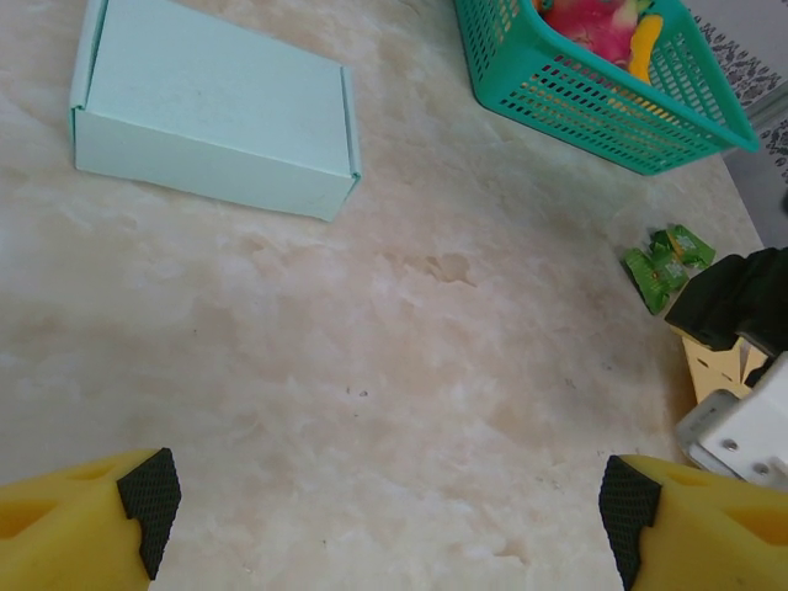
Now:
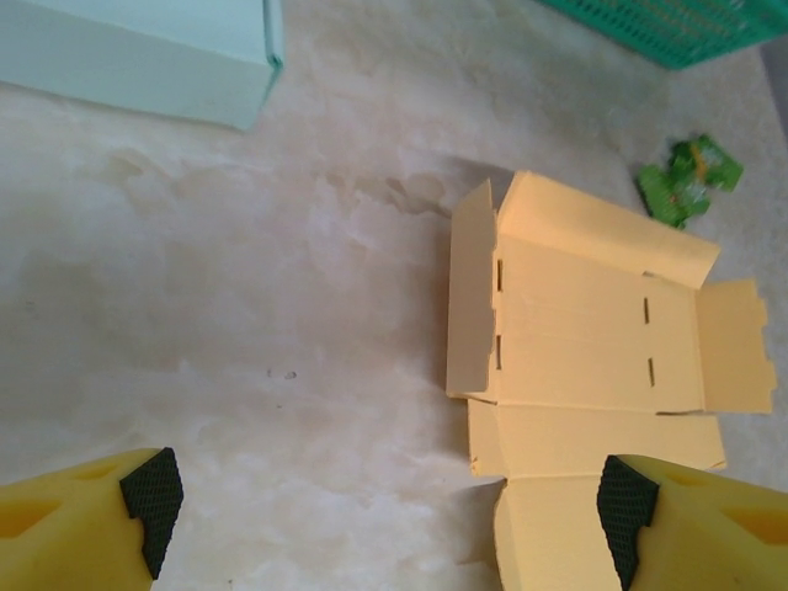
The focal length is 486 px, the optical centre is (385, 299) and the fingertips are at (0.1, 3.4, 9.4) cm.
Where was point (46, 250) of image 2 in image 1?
[204, 297]
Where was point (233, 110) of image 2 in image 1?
[323, 208]
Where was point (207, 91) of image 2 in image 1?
[308, 195]
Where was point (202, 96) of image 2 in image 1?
[304, 198]
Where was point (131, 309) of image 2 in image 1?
[256, 339]
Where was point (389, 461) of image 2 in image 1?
[437, 465]
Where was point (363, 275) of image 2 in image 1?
[412, 324]
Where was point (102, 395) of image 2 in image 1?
[238, 396]
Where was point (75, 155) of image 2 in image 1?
[222, 237]
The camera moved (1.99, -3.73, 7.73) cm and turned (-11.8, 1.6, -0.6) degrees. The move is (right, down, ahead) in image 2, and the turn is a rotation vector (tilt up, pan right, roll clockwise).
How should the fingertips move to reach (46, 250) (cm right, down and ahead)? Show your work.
In image 1: (204, 297)
Lens distortion: small
With the camera's turn undone = (204, 297) rotated by (11.8, -1.6, 0.6) degrees = (185, 193)
Parallax in x = 185 − 46 = 139 px
Pixels from centre = 185 − 385 = -200 px
Depth = (focal length × move right − pixels from centre × move ahead) / parallax = (486 × 1.99 − (-200) × 7.73) / 139 = (967.14 − (-1546)) / 139 = 2513.14 / 139 = 18.1 cm
Right of the camera ≈ -12.8 cm
Down from the camera ≈ -1.9 cm
Offset = (right, down, depth) − fingertips = (-12.8, -1.9, 18.1) − (0.1, 3.4, 9.4) = (-12.9, -5.3, 8.7) cm
Would closing now pinch that exact spot? no
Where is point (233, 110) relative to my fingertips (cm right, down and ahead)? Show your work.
In image 1: (323, 208)
Lens distortion: small
With the camera's turn undone = (323, 208) rotated by (11.8, -1.6, 0.6) degrees = (306, 97)
Parallax in x = 306 − 233 = 73 px
Pixels from centre = 306 − 385 = -79 px
Depth = (focal length × move right − pixels from centre × move ahead) / parallax = (486 × 1.99 − (-79) × 7.73) / 73 = (967.14 − (-610.67)) / 73 = 1577.81 / 73 = 21.6 cm
Right of the camera = (x − centre x) × depth / focal length = (233 − 385) × 21.6 / 486 = -6.8 cm
Down from the camera = (y − centre y) × depth / focal length = (110 − 299) × 21.6 / 486 = -8.4 cm
Offset = (right, down, depth) − fingertips = (-6.8, -8.4, 21.6) − (0.1, 3.4, 9.4) = (-6.9, -11.8, 12.2) cm
Would closing now pinch that exact spot? no
